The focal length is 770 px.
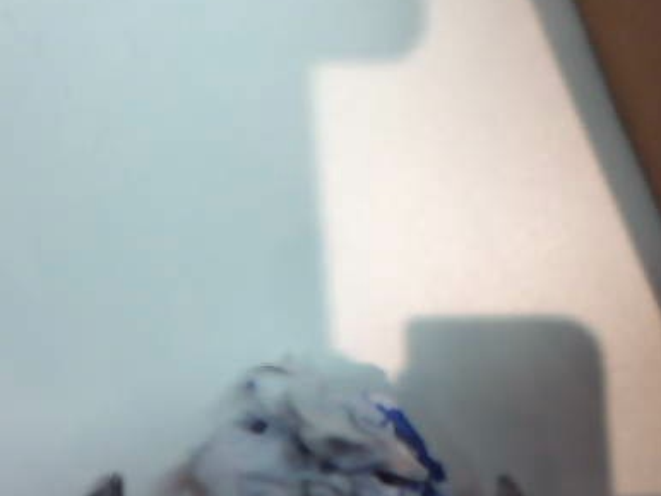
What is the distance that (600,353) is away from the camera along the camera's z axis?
12.1cm

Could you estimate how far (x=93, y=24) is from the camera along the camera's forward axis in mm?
119

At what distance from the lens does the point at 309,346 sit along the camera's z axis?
0.405 ft

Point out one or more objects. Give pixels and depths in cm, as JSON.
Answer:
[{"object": "paper ball", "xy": [321, 478], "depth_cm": 11.9}]

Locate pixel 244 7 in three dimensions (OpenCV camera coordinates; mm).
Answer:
(-13, -37, 117)

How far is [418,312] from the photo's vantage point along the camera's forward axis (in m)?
0.122

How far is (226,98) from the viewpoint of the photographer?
0.391 ft

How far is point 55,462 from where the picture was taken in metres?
0.128

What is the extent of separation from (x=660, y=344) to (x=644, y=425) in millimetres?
13

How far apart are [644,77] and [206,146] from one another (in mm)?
65

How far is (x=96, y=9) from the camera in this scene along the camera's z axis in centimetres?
11.9

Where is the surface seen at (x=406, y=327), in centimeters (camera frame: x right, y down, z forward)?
(1.2, 1.2, 12.2)

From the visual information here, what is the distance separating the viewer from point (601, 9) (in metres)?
0.104

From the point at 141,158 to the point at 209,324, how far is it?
2.8cm

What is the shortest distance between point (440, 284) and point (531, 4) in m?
0.046
